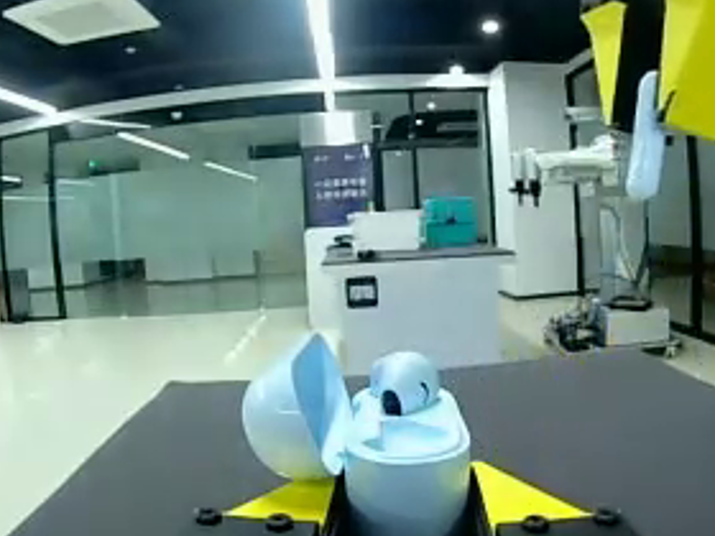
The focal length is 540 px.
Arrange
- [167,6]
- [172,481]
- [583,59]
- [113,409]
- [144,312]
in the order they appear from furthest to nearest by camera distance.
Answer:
[144,312]
[583,59]
[167,6]
[113,409]
[172,481]

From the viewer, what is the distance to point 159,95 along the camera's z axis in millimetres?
4987

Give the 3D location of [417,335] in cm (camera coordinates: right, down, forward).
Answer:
(29.8, 34.0, 268.1)

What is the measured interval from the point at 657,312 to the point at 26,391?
383.8 centimetres

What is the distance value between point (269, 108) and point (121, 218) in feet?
6.017

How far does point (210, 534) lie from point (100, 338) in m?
4.704

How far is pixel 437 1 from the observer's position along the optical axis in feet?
12.561

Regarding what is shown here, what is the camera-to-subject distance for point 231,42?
4378mm

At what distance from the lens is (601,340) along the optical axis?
2932mm

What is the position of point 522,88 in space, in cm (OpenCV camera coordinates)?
(151.0, -169.7, 467.5)

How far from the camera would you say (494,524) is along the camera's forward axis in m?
0.082

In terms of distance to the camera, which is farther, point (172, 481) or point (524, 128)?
point (524, 128)

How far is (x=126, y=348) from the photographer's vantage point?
12.615 feet

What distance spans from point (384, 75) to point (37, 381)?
4084 millimetres

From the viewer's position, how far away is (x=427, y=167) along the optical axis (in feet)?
16.487

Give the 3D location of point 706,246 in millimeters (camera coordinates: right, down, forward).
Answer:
(2323, -147, 3066)

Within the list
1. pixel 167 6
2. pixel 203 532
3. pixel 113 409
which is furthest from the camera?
pixel 167 6

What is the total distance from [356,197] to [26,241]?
11.910 ft

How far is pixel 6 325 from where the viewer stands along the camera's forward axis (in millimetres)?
4976

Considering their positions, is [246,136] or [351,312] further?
[246,136]

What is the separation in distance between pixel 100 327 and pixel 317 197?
243.4cm

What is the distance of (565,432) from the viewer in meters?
0.474
